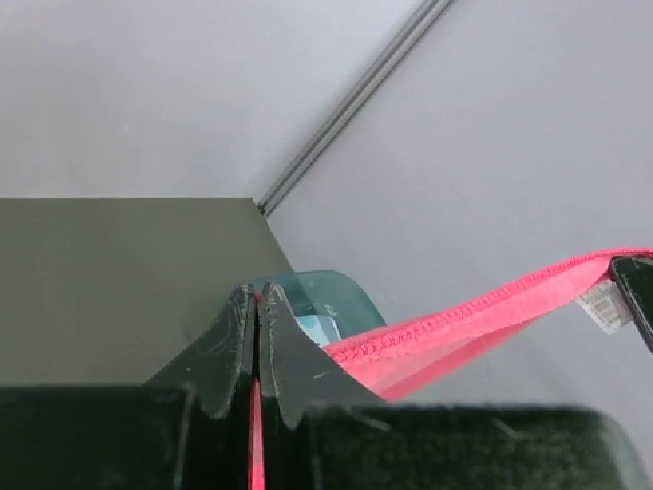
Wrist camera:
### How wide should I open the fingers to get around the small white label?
about 2.2 cm

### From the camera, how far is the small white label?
about 32.2 cm

